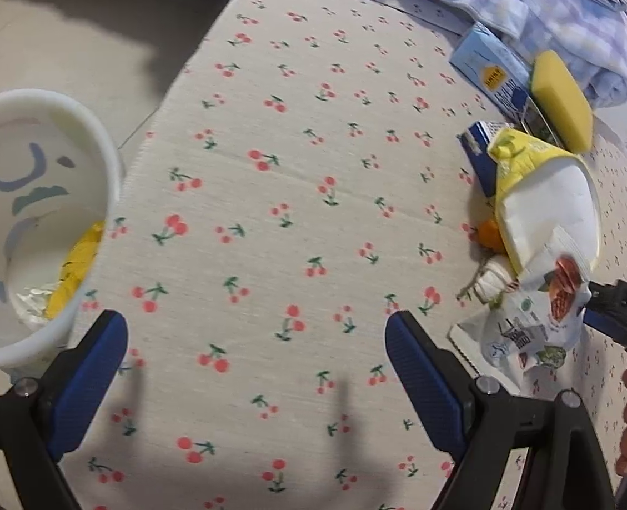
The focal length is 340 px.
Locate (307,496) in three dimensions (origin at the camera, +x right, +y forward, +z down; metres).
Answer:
(0.003, 0.143, 0.123)

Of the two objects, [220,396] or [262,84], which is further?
[262,84]

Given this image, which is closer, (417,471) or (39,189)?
(417,471)

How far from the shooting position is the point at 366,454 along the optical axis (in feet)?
0.521

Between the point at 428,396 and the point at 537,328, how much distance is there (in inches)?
5.69

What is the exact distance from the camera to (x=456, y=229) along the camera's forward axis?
0.725 ft

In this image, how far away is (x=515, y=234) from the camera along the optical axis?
19.1 centimetres

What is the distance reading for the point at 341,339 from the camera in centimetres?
17.3

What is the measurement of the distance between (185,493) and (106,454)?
0.042 meters

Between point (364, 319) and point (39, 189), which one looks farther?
point (39, 189)

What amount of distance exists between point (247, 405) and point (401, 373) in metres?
0.080

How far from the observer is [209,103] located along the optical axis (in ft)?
0.617

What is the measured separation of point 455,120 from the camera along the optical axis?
0.851ft

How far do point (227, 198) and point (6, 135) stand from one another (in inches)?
7.69

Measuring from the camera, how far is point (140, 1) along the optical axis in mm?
573

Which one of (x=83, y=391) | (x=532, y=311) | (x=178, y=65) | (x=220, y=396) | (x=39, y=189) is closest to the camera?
(x=83, y=391)

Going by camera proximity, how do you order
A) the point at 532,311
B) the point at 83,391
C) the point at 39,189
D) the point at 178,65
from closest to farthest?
the point at 83,391 → the point at 532,311 → the point at 39,189 → the point at 178,65

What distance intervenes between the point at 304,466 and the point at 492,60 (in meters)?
0.360

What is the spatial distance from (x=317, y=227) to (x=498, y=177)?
121mm

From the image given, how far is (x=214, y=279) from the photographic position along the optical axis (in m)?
0.160

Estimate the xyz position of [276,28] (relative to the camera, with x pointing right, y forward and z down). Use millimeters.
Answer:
(-23, 228, -179)

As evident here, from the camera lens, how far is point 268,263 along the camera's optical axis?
0.564ft

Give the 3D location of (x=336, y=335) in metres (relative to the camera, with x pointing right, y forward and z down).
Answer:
(0.012, 0.173, 0.041)
